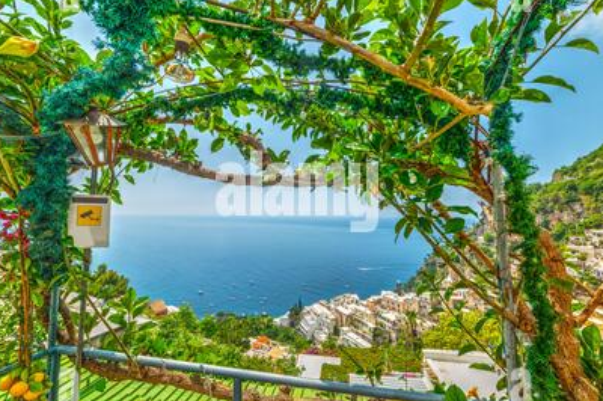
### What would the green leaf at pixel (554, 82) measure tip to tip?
I'd guess 0.4 feet.

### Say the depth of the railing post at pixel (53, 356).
Roughly 4.9 feet.

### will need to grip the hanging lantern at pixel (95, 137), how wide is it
That'd be about 0.7 feet.

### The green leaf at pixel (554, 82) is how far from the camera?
3.5 feet.

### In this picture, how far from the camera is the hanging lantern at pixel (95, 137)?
It's roughly 4.2 feet from the lens.

